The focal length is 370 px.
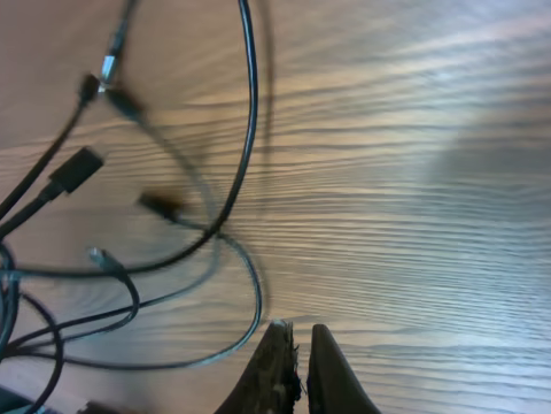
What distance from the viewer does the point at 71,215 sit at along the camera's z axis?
0.386 m

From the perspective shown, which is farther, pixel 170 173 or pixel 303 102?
pixel 170 173

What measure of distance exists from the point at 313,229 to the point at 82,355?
1.391 ft

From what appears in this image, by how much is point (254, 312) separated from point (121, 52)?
0.699 feet

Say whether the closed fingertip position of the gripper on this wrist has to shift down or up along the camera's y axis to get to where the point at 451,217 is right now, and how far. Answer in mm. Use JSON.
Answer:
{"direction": "up", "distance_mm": 29}

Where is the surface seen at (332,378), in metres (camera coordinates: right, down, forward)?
(0.010, 0.030, 0.065)

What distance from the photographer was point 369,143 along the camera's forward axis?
0.197m

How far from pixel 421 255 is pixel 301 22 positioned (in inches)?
5.61

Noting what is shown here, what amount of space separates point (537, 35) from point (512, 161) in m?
0.054

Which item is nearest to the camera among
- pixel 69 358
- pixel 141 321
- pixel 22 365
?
pixel 141 321

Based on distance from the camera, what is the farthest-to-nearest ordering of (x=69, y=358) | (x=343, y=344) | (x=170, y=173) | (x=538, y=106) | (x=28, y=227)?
(x=69, y=358) → (x=28, y=227) → (x=170, y=173) → (x=343, y=344) → (x=538, y=106)

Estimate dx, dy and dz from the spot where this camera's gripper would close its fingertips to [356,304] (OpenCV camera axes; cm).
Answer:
(4.5, 2.9, 14.7)

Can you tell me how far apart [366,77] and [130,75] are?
0.174m

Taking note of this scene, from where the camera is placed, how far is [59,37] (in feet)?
0.973

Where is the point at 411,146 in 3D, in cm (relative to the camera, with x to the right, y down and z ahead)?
(7.0, -3.1, 18.6)

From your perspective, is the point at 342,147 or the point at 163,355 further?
the point at 163,355

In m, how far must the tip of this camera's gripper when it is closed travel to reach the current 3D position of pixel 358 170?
0.130

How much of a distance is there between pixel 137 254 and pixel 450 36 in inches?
11.97

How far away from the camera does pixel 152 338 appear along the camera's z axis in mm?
395

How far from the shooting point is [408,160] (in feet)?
0.621

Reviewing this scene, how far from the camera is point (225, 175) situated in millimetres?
259

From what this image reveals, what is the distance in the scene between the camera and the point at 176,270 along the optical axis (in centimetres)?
32.9

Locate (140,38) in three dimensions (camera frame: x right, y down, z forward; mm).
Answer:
(-89, -112, 254)

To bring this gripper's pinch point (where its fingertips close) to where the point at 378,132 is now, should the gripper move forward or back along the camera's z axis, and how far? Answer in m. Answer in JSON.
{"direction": "forward", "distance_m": 0.098}

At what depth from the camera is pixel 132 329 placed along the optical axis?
40.9cm

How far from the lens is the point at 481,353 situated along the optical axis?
207mm

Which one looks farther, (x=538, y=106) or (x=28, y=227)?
(x=28, y=227)
